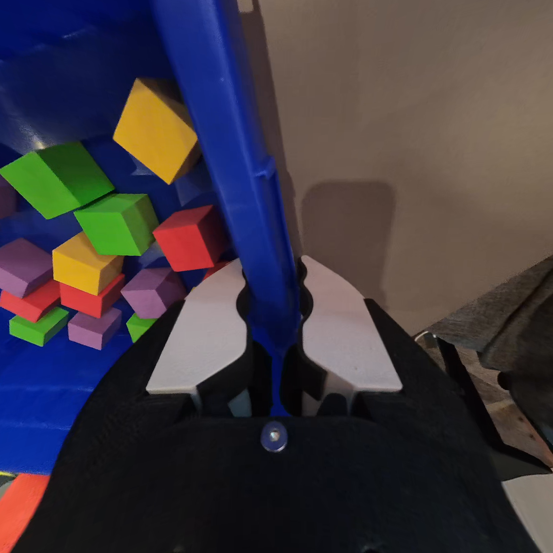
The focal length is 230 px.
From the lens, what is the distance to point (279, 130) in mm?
106

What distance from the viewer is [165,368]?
67mm

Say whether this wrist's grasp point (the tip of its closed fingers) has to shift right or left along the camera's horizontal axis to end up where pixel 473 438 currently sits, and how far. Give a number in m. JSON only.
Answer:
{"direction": "right", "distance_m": 0.045}

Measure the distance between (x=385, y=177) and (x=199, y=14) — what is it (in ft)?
0.309

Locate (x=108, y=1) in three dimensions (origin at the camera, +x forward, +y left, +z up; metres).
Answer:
(0.081, 0.059, 0.096)

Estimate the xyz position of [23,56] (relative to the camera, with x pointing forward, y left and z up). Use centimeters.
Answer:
(9.9, 10.7, 9.3)

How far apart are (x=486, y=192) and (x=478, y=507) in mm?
127

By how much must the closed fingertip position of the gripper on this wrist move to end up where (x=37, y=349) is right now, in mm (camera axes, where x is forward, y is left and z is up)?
(80, 230, -80)

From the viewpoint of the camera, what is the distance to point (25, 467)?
155 mm

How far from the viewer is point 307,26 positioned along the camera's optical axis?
85 mm

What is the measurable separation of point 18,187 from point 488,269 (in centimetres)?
25.0

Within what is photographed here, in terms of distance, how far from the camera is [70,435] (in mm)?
53

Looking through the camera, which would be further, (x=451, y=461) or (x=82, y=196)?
(x=82, y=196)

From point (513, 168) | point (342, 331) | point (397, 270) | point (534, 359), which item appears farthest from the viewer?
point (534, 359)

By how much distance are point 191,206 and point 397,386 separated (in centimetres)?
12.9

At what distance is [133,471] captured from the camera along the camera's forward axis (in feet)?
0.146

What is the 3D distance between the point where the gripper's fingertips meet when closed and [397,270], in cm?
7.7

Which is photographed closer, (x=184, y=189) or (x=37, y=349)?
(x=184, y=189)

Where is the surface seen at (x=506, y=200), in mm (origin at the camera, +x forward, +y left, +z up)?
(114, -113, 37)

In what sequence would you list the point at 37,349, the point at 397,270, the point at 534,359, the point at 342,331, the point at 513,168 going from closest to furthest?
1. the point at 342,331
2. the point at 513,168
3. the point at 397,270
4. the point at 37,349
5. the point at 534,359

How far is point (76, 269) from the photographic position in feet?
0.449

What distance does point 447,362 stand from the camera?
514 mm

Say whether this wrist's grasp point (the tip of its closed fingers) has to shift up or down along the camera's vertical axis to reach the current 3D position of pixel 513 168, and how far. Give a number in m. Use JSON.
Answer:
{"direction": "up", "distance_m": 0.039}

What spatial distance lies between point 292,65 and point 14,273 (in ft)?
0.652

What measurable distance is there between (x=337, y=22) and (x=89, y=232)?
0.465ft

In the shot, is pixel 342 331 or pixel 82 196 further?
pixel 82 196

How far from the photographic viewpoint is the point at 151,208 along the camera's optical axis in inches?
5.27
